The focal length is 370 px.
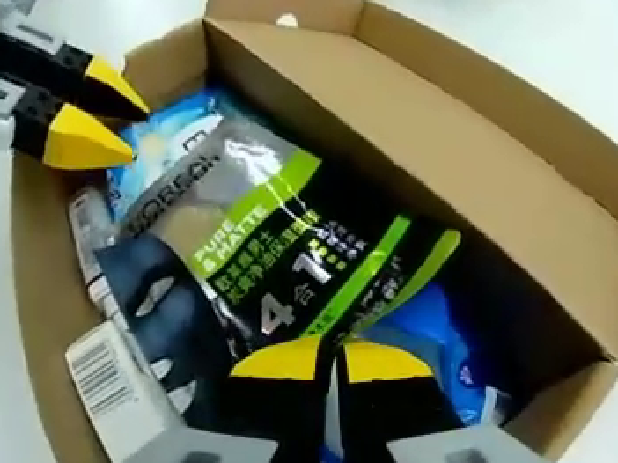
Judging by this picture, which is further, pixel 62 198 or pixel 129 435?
pixel 62 198

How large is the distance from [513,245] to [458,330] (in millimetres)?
38

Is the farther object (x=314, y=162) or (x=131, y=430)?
(x=314, y=162)

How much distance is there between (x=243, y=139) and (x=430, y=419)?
0.156 m

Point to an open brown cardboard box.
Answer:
[470,139]

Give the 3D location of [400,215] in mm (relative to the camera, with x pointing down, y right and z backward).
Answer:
(-6, 34, -136)

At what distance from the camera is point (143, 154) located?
0.765ft

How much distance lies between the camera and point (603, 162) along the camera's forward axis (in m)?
0.177

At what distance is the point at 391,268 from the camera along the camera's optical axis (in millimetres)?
129

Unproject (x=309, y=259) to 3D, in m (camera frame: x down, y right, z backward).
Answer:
(0.011, 0.000, -0.142)

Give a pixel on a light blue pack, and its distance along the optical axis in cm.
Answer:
(162,139), 23.8 cm

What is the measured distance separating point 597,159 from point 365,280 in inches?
6.99

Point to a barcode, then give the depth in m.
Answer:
(110,386), 0.117 m

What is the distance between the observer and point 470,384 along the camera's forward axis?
0.404ft

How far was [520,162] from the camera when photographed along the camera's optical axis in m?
0.184

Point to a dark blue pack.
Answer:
(162, 298)

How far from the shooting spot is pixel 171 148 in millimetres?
231

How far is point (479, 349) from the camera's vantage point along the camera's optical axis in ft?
0.415

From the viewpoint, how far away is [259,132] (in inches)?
7.27

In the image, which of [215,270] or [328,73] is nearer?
[215,270]

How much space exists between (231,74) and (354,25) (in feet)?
0.494
